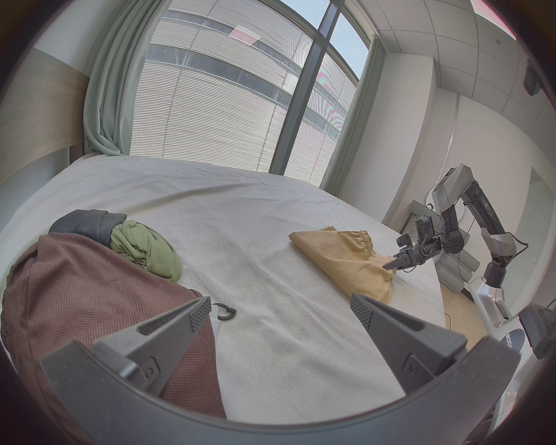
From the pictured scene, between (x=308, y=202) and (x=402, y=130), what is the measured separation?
1898 millimetres

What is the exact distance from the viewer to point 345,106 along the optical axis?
1.540 m

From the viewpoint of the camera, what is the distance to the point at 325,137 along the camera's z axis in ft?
5.362

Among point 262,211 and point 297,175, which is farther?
point 297,175

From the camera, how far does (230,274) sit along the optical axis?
23.3 centimetres

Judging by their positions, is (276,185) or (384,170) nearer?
(276,185)

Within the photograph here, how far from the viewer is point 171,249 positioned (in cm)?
19.8

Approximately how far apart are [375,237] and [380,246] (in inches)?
4.14

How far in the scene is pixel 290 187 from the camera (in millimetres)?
1023

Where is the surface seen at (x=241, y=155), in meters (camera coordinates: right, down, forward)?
(-0.331, -0.613, 1.272)

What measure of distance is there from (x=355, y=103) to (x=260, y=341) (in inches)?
91.28

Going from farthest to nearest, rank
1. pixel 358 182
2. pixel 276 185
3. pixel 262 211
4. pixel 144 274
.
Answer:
pixel 358 182
pixel 276 185
pixel 262 211
pixel 144 274

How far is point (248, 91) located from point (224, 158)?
607 millimetres

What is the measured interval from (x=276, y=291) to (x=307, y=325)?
72 mm

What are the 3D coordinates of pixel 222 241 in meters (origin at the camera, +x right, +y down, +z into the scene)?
(-0.113, 0.039, 0.297)

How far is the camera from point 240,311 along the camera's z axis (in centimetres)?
18.2

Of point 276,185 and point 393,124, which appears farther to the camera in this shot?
point 393,124

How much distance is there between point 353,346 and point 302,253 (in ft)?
0.732

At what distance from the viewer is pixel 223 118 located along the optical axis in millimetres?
1003

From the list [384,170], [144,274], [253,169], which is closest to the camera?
[144,274]

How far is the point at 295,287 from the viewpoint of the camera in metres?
0.253

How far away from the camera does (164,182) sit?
447 mm

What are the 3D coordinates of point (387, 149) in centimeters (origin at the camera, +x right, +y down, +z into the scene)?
(145.0, -95.9, 157.4)
